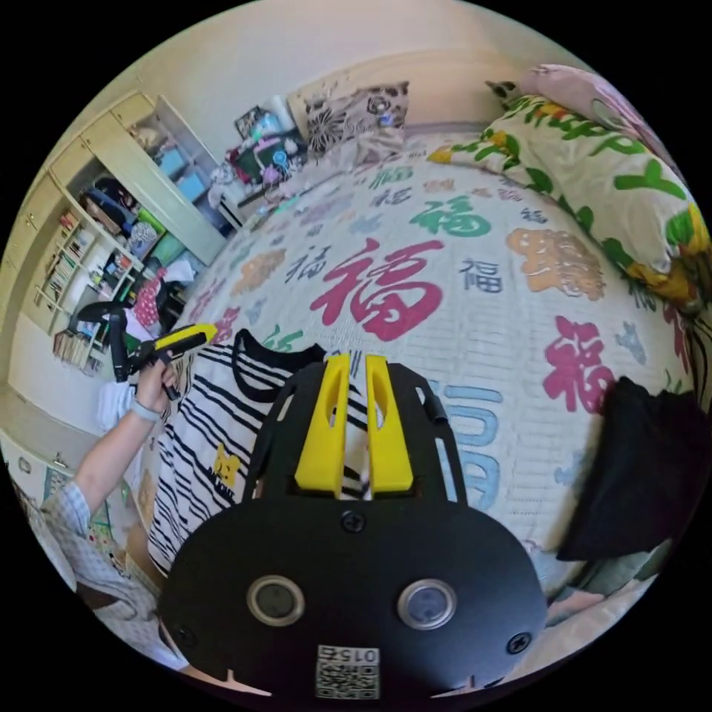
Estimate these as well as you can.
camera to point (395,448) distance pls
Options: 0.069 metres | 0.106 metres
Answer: 0.069 metres
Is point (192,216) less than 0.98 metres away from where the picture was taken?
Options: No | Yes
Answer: No
